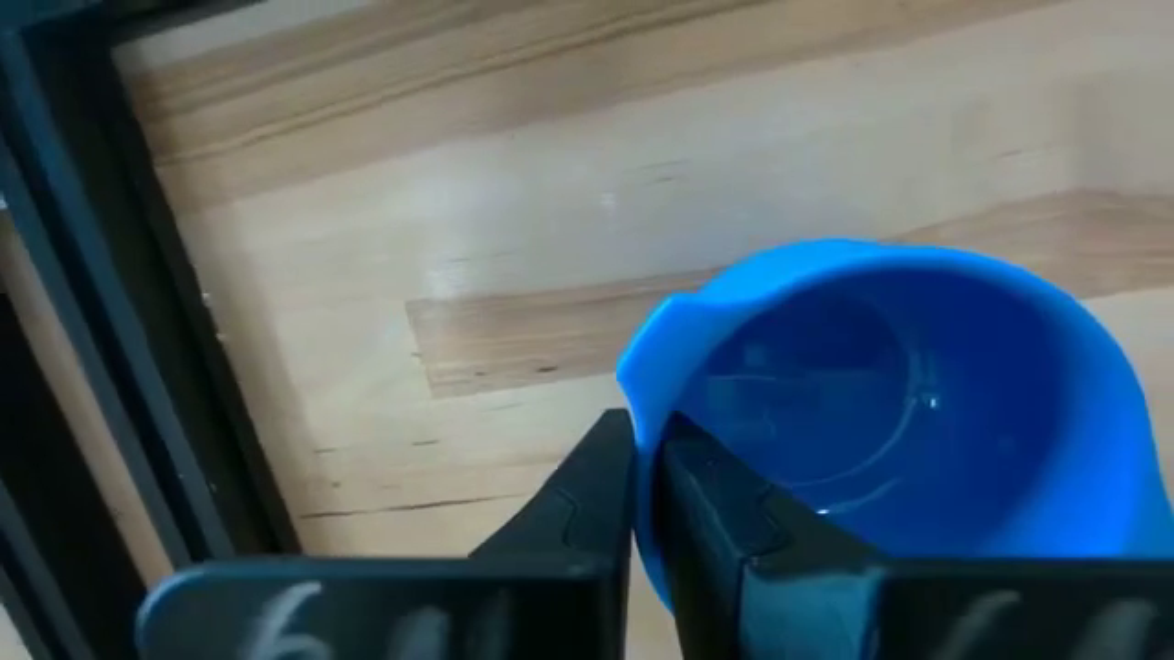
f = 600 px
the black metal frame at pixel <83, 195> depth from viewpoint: 12 cm
